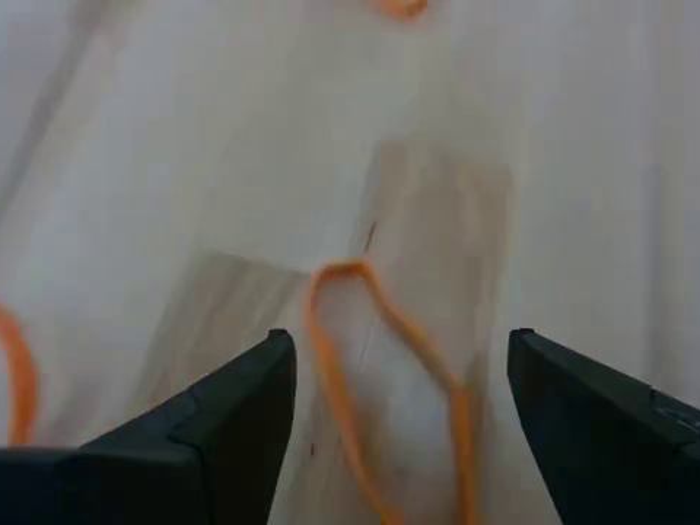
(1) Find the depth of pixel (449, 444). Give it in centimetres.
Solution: Around 11.9 centimetres.
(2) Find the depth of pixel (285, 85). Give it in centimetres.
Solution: Around 15.4 centimetres.
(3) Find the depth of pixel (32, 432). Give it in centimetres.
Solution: Around 11.6 centimetres.
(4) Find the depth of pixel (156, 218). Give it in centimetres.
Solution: Around 13.6 centimetres.
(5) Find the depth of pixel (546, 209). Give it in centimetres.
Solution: Around 14.3 centimetres.
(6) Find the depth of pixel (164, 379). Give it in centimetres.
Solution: Around 12.2 centimetres.
